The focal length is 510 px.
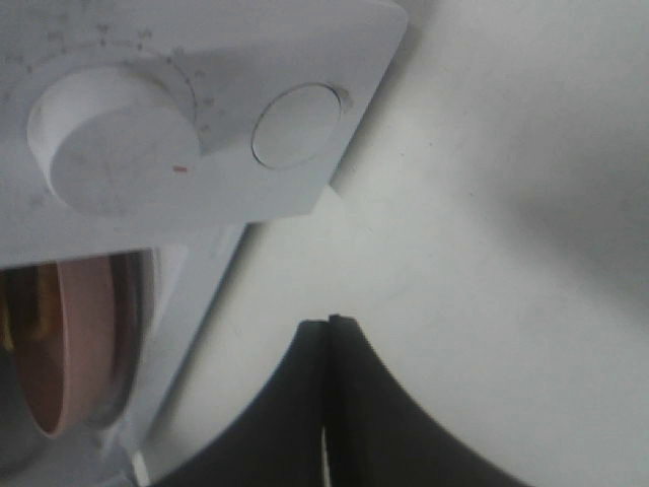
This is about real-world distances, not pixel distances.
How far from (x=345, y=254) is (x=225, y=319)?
0.118m

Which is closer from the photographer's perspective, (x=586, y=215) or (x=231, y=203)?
(x=586, y=215)

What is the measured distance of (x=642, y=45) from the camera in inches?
5.25

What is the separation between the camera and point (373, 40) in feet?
0.541

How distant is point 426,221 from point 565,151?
56 millimetres

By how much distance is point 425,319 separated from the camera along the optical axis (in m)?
0.196

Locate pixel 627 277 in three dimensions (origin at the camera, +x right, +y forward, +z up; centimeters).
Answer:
(8.4, 14.2, -1.5)

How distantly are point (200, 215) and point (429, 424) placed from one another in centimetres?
12.2

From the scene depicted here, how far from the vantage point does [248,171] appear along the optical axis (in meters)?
0.174

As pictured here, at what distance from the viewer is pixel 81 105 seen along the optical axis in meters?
0.113

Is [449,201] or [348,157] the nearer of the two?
[449,201]

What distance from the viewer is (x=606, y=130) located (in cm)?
14.2

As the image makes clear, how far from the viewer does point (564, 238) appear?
15.4cm

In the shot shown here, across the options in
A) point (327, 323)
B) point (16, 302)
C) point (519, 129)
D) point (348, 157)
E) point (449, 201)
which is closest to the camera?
point (327, 323)

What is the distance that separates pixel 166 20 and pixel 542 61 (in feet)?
0.353

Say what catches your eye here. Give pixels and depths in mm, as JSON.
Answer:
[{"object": "knob", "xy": [96, 137], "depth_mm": 115}]

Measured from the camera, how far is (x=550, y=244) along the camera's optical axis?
0.157m

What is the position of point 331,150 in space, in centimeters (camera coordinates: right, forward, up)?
(0.2, 19.1, 2.8)
